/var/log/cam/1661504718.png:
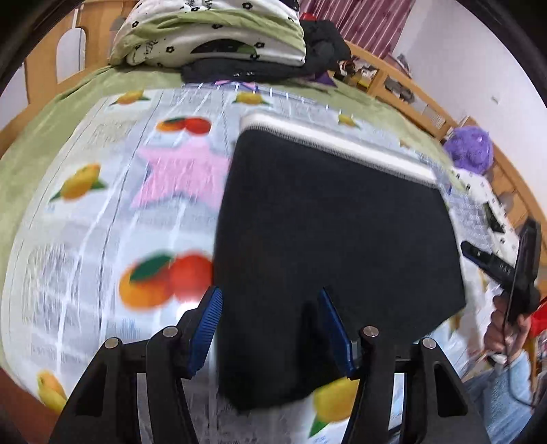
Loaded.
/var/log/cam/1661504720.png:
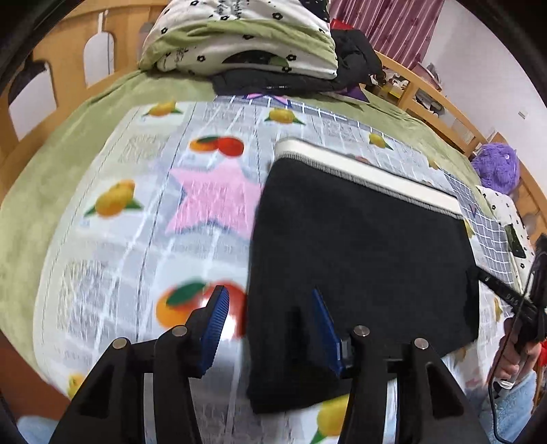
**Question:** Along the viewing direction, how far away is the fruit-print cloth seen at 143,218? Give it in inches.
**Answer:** From the lens, the fruit-print cloth seen at 143,218 is about 7.8 inches away.

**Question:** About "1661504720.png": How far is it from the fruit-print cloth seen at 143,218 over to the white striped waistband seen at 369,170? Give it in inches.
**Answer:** The vector from the fruit-print cloth seen at 143,218 to the white striped waistband seen at 369,170 has a length of 11.1 inches.

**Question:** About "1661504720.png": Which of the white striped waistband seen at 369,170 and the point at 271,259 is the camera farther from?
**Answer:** Of the two, the white striped waistband seen at 369,170 and the point at 271,259, the farther is the white striped waistband seen at 369,170.

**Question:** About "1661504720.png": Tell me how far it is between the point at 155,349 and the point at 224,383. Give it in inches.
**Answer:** In the real scene, the point at 155,349 and the point at 224,383 are separated by 4.1 inches, point to point.

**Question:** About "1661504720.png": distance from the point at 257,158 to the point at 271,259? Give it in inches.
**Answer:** The segment joining the point at 257,158 and the point at 271,259 has a length of 6.9 inches.

